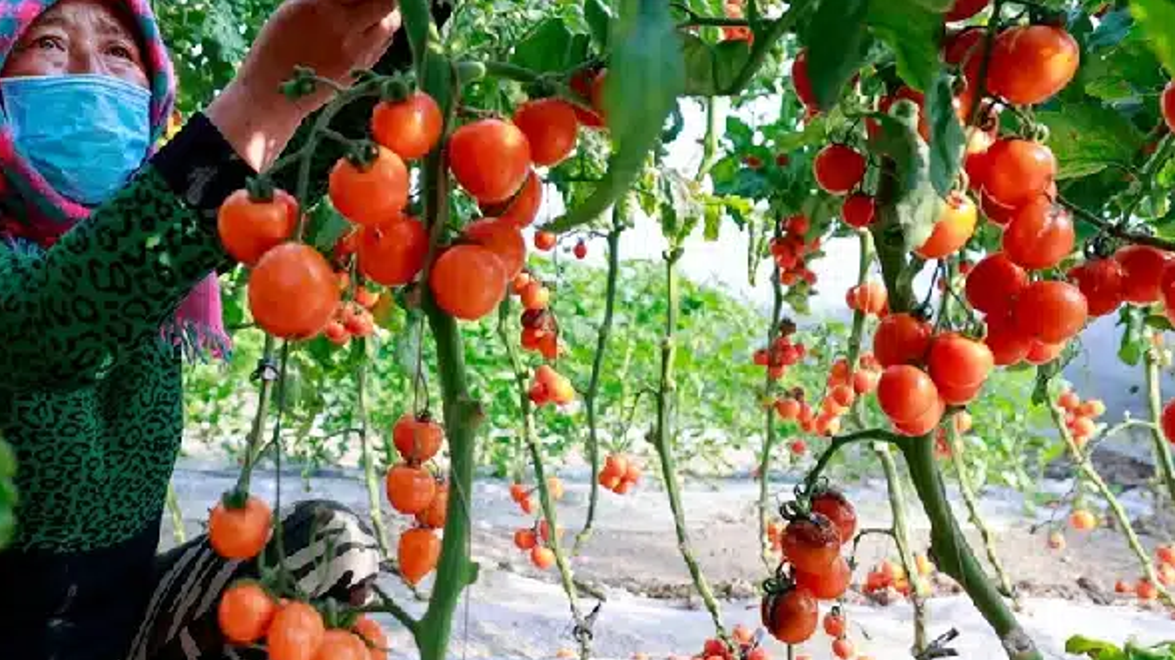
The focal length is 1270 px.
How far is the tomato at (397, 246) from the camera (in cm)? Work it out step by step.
Endpoints: (402, 214), (402, 285)
True span ≈ 3.6 cm
Span in pixels = 285 − 214 = 71 px
Depth = focal length × true span / span in pixels = 1270 × 3.6 / 71 = 64.4 cm
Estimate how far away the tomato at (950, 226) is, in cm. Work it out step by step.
Endpoints: (963, 193), (926, 260)
True span ≈ 4.5 cm
Span in pixels = √((963 − 926)² + (260 − 193)²) = 77 px
Depth = focal length × true span / span in pixels = 1270 × 4.5 / 77 = 74.2 cm
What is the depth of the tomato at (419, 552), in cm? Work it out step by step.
Endpoints: (416, 526), (416, 585)
True span ≈ 3.6 cm
Span in pixels = 585 − 526 = 59 px
Depth = focal length × true span / span in pixels = 1270 × 3.6 / 59 = 77.5 cm
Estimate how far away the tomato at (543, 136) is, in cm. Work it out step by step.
Endpoints: (546, 97), (546, 167)
True span ≈ 3.8 cm
Span in pixels = 167 − 97 = 70 px
Depth = focal length × true span / span in pixels = 1270 × 3.8 / 70 = 68.9 cm
